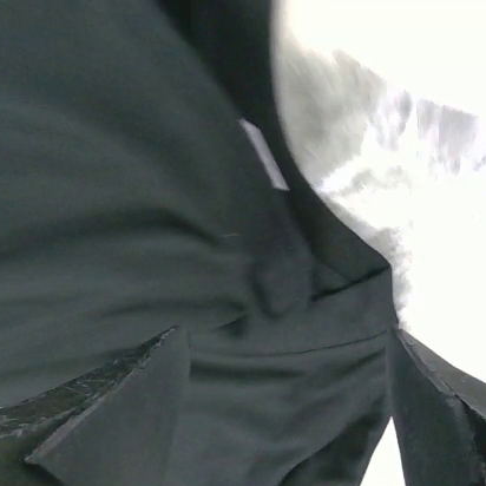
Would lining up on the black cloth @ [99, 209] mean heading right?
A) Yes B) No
B
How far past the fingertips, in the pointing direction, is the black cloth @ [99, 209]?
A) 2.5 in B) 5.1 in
A
